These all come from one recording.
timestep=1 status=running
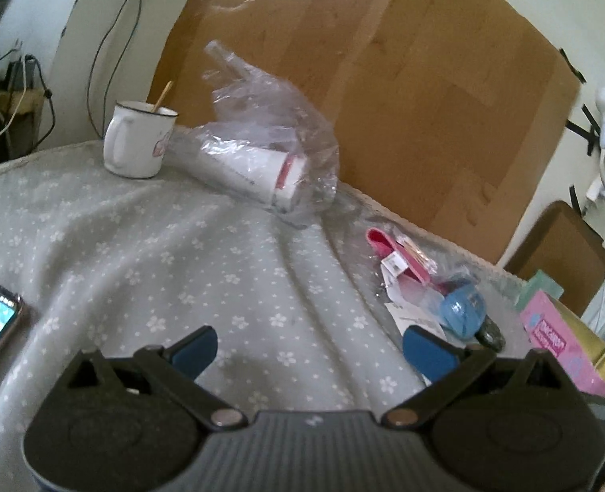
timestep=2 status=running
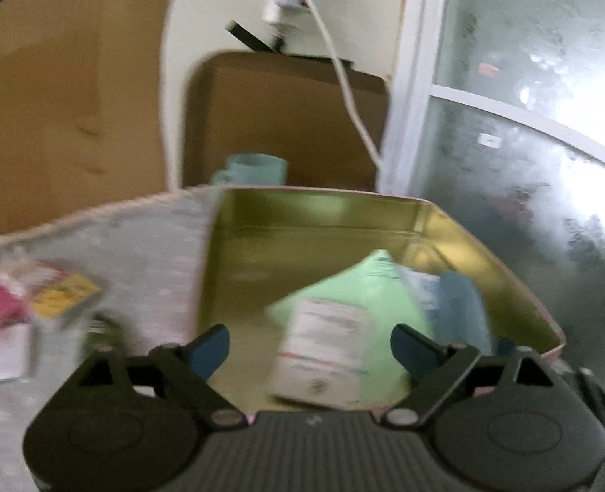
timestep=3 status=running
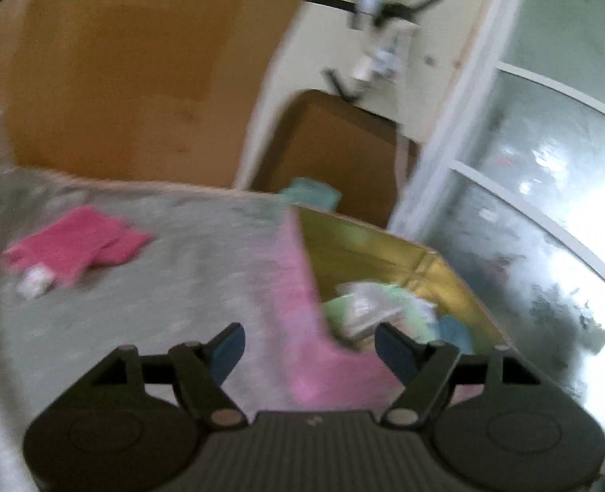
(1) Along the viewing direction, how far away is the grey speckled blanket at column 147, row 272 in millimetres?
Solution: around 295 millimeters
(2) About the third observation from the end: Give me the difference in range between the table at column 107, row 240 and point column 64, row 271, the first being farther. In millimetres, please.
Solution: around 47 millimeters
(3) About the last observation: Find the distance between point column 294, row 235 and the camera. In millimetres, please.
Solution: around 350 millimeters
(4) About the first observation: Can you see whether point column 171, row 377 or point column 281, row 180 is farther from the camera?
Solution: point column 281, row 180
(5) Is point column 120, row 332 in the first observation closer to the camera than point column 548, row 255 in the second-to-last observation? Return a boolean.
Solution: true
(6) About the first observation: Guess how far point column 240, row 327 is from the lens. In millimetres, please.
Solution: around 178 millimeters
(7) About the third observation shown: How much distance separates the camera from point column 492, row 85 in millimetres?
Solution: around 474 millimeters
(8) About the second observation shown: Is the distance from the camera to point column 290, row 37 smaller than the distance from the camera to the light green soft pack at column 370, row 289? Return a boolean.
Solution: false
